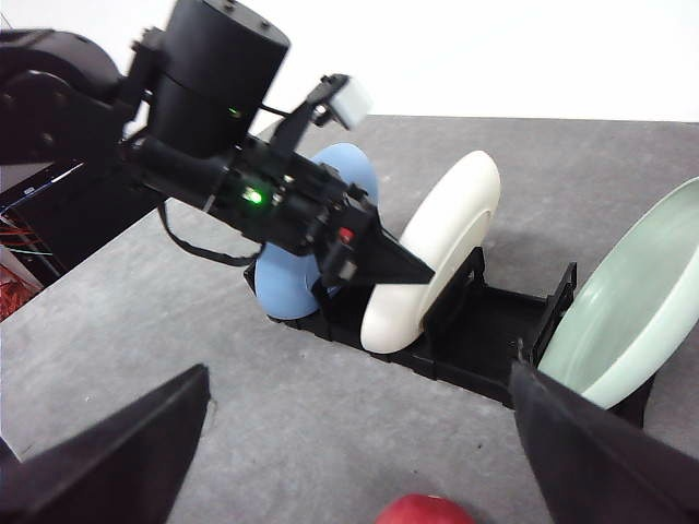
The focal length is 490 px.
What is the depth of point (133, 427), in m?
0.090
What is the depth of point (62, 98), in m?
0.277
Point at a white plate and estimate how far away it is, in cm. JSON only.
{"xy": [450, 223], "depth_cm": 36.8}
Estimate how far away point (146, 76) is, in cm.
29.0
